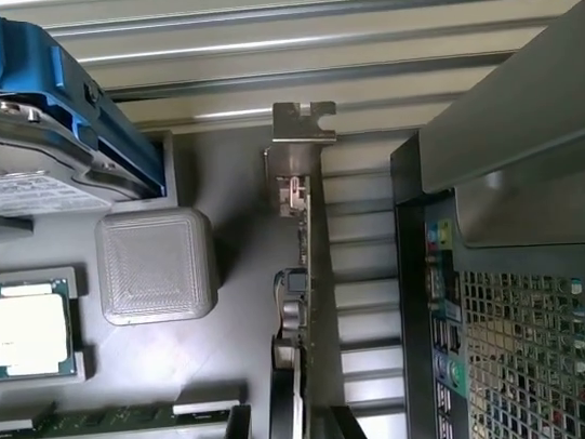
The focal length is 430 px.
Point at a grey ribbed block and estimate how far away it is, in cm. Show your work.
Position in the image: (156, 264)
Endpoints: (152, 210), (162, 321)
Span in the image = √((162 - 152)² + (321 - 210)²) = 111 px
Physical span ≈ 2.9 cm
Distance = focal length × physical span / span in the image = 430 × 2.9 / 111 = 11.2 cm
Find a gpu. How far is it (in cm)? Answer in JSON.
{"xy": [291, 320], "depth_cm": 16.5}
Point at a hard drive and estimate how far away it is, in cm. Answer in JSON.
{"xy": [12, 157], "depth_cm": 12.6}
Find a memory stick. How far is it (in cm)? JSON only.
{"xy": [77, 423], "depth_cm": 23.3}
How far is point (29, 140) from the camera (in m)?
0.117
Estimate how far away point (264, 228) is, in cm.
24.9
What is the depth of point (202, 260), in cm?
11.1
